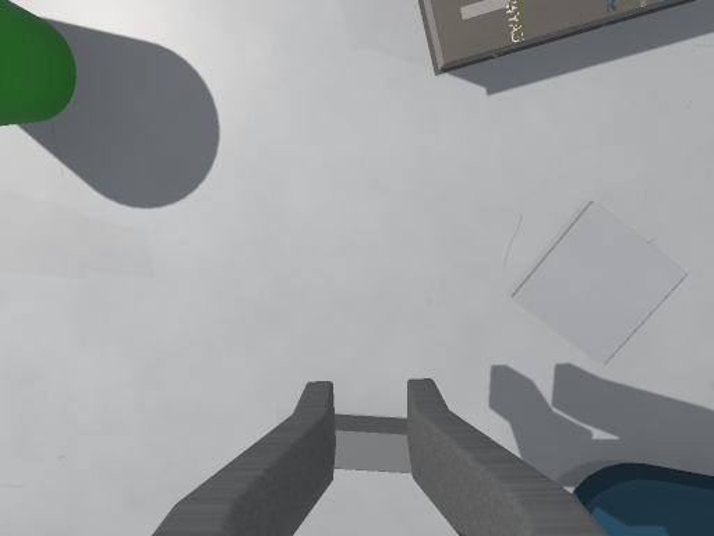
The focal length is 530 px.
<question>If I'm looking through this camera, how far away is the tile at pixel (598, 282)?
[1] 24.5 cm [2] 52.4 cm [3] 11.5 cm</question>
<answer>[1] 24.5 cm</answer>
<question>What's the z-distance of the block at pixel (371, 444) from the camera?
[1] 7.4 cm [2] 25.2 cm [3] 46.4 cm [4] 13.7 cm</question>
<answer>[2] 25.2 cm</answer>
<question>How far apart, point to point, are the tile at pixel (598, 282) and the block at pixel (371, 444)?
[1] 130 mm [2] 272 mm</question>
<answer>[1] 130 mm</answer>
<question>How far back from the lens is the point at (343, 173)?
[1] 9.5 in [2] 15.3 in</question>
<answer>[1] 9.5 in</answer>
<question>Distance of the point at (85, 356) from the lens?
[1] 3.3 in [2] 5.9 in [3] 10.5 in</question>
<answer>[3] 10.5 in</answer>
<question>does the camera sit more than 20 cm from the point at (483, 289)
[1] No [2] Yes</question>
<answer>[2] Yes</answer>
